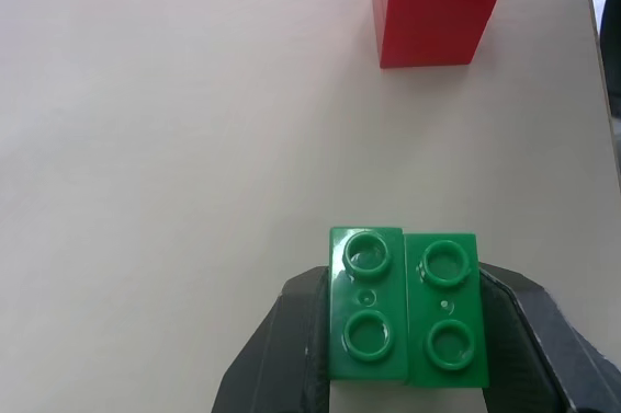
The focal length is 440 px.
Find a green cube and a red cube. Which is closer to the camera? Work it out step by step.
Green cube: pixel (367, 255), depth ≈ 9.3 cm
Red cube: pixel (430, 23), depth ≈ 12.2 cm
Depths: 9.3 < 12.2
Closer to the camera: green cube
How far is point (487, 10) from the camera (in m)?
0.119
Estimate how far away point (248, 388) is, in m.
0.064
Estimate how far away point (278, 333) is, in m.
0.071
